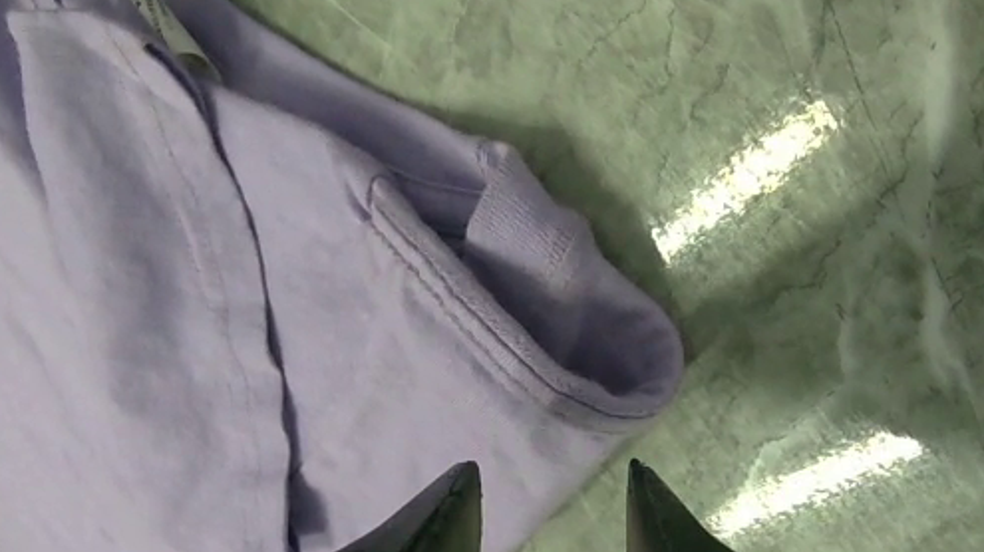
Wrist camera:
### What's the approach-axis offset to the lavender cloth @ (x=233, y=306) from the fingertips?
(a) 2.4 inches
(b) 3.5 inches
(b)

### Relative to my fingertips, how far to the side is the lavender cloth?
(a) 3.9 inches to the left
(b) 3.9 inches to the right
(a)

